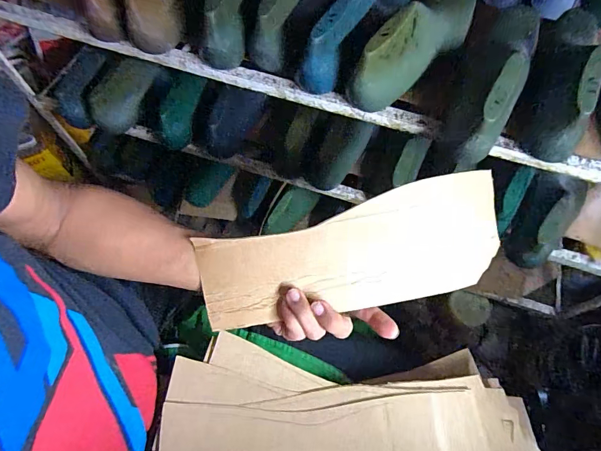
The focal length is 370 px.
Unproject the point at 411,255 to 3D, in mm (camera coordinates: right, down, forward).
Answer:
(112, 30, 375)

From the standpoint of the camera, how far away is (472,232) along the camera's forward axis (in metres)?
0.385

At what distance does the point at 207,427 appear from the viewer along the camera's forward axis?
0.358 metres

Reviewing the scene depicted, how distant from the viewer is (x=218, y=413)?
364mm

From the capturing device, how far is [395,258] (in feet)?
1.220

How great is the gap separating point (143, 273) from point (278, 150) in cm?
38.5

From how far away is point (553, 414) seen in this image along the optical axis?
0.755m

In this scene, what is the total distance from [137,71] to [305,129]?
35.5cm

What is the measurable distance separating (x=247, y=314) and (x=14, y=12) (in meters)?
0.593

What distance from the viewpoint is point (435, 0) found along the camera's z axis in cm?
58.1

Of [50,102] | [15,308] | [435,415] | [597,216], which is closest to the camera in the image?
[15,308]

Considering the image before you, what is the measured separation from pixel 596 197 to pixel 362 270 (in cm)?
57.7

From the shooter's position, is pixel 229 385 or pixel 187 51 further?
pixel 187 51

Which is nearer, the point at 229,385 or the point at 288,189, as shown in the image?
the point at 229,385

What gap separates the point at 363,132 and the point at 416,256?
0.350 m

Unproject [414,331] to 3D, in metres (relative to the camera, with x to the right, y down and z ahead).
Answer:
(0.273, 0.254, 0.887)

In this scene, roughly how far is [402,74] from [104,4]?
395 millimetres

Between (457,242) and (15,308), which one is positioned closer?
(15,308)

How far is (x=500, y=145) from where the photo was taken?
1.562ft

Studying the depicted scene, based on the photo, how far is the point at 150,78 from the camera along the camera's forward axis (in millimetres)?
727

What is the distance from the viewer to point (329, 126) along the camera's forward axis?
26.44 inches

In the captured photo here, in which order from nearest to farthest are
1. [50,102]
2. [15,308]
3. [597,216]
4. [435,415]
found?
[15,308]
[435,415]
[597,216]
[50,102]

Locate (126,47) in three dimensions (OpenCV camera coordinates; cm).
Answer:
(-25.3, -25.8, 53.8)
